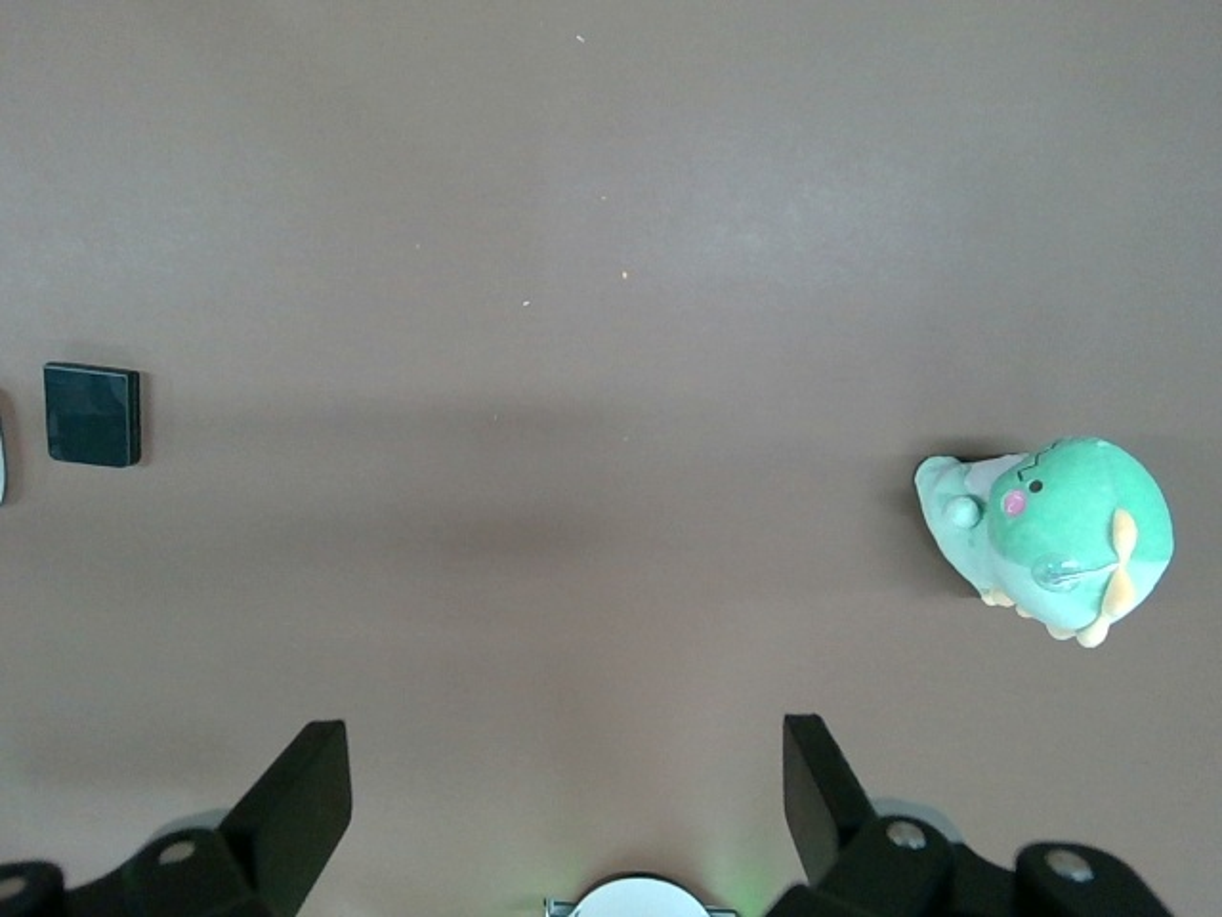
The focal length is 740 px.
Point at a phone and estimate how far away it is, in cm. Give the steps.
Position in the image: (94, 415)
Opposite edges: (92, 367), (92, 465)
Apparent size = 465 - 367 = 98 px
Real size ≈ 8.4 cm
Depth = focal length * real size / apparent size = 740 * 8.4 / 98 = 63.4 cm
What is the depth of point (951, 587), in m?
0.636
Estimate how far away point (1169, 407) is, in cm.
59.4
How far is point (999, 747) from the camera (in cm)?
66.7
